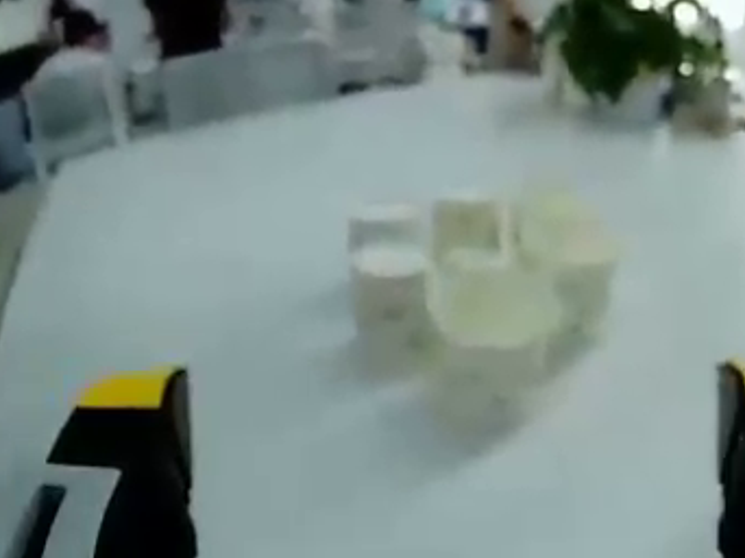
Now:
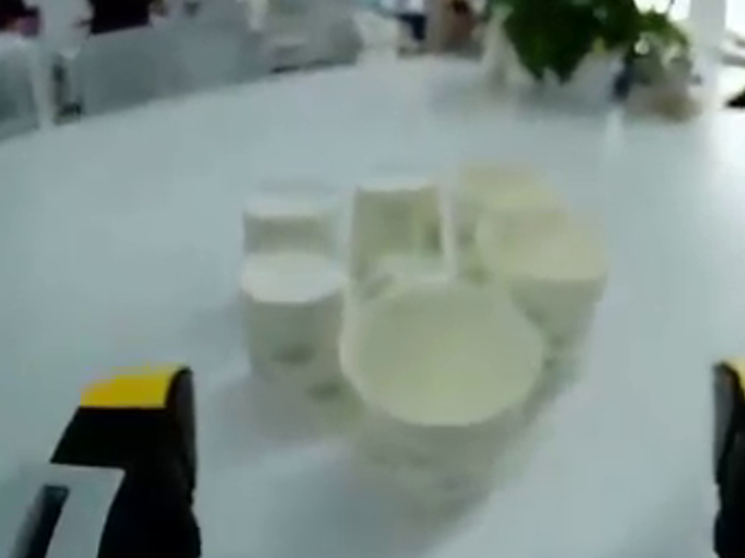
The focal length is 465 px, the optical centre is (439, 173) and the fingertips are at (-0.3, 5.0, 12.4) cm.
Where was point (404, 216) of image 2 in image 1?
[474, 222]
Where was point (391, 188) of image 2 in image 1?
[462, 199]
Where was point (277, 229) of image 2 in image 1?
[377, 230]
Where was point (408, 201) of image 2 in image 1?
[477, 210]
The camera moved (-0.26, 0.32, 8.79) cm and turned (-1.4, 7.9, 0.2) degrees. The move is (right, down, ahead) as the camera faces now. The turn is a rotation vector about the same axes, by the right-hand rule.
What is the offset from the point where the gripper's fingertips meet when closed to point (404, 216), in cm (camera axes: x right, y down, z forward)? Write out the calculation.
Match in image 1: (474, 222)
Lens distortion: small
Corrected for the turn = (474, 222) rotated by (1.4, -7.9, -0.2) degrees = (410, 210)
Parallax in x = 410 - 404 = 6 px, too small to triangulate
Depth: about 29.0 cm
Right of the camera = (x - centre x) * depth / focal length = (404 - 439) * 29.0 / 465 = -2.2 cm
Down from the camera = (y - centre y) * depth / focal length = (216 - 173) * 29.0 / 465 = 2.7 cm
From the fingertips = (right, down, depth) - fingertips = (-2.2, 2.7, 29.0) - (-0.3, 5.0, 12.4) = (-1.9, -2.3, 16.6) cm
If I closed now, would that point be between the fingertips? no
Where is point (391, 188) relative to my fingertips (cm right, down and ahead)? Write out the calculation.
Match in image 1: (462, 199)
Lens distortion: small
Corrected for the turn = (462, 199) rotated by (1.4, -7.9, -0.2) degrees = (398, 188)
Parallax in x = 398 - 391 = 7 px, too small to triangulate
Depth: about 29.2 cm
Right of the camera = (x - centre x) * depth / focal length = (391 - 439) * 29.2 / 465 = -3.0 cm
Down from the camera = (y - centre y) * depth / focal length = (188 - 173) * 29.2 / 465 = 0.9 cm
From the fingertips = (right, down, depth) - fingertips = (-3.0, 0.9, 29.2) - (-0.3, 5.0, 12.4) = (-2.7, -4.1, 16.8) cm
If I closed now, would that point be between the fingertips? no
